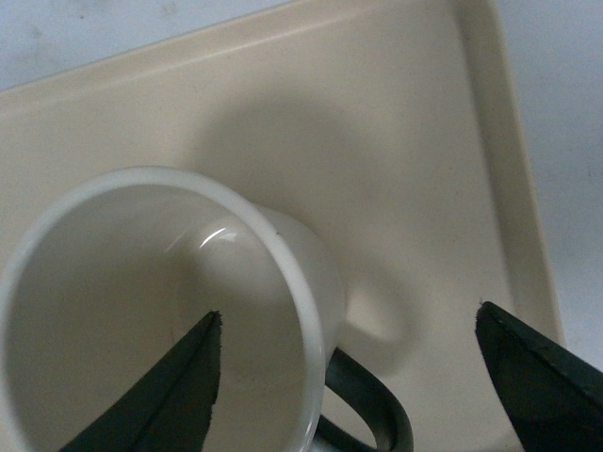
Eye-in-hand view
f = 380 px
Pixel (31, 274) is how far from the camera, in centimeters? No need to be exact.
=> 11 centimeters.
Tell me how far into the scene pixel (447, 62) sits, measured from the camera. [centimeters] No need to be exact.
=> 17 centimeters.
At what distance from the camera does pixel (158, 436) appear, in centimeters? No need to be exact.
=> 7 centimeters.
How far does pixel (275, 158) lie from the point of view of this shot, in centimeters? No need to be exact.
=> 18 centimeters.
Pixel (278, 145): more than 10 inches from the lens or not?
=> No.
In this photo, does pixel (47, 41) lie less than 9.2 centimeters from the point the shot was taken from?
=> No.
